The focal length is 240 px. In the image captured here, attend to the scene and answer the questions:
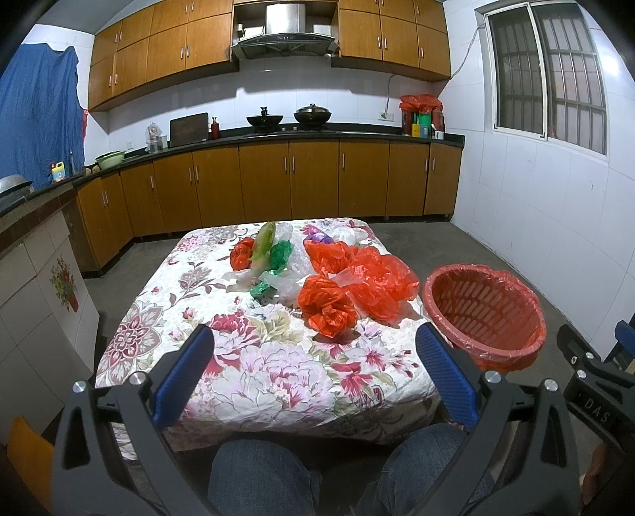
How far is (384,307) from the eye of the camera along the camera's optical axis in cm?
34.0

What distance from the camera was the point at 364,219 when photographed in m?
2.078

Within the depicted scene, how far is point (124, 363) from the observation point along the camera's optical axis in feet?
0.847

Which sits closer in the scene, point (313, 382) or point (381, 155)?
point (313, 382)

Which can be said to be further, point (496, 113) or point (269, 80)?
point (269, 80)

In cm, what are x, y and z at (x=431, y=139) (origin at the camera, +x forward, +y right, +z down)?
(173.7, 99.1, -102.0)

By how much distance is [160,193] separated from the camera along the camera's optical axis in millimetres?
1671

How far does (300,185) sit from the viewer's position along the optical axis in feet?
5.974

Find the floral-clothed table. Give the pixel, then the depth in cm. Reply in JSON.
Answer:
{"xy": [254, 381], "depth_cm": 26.8}

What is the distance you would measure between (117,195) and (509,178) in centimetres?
311.8

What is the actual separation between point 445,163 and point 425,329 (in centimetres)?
223.7

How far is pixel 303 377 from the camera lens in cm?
27.6

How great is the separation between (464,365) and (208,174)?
6.404 feet

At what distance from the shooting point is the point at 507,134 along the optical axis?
1.206 meters

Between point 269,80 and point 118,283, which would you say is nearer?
point 118,283

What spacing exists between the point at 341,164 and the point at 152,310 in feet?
5.591

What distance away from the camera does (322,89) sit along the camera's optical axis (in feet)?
6.279

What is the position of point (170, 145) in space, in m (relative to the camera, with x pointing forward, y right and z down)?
(1.885, -1.419, -1.111)

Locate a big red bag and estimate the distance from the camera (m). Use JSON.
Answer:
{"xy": [377, 278], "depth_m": 0.373}
